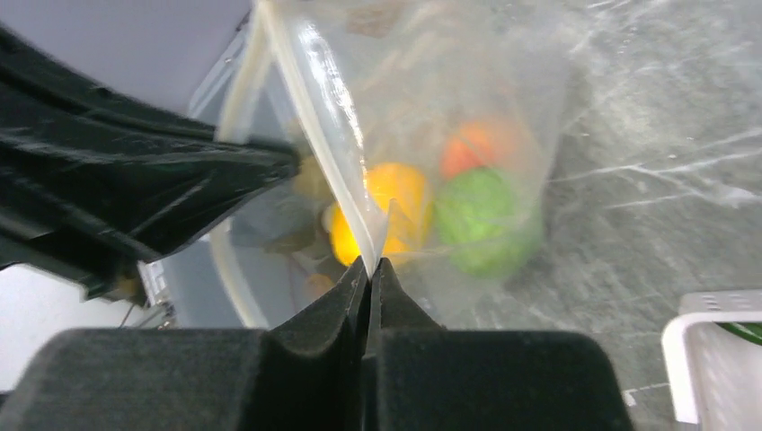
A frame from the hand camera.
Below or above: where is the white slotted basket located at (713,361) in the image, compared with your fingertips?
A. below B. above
A

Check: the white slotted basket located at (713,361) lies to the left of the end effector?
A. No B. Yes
A

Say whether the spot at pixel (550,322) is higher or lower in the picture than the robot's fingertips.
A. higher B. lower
B

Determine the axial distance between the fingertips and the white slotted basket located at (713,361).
0.7 inches

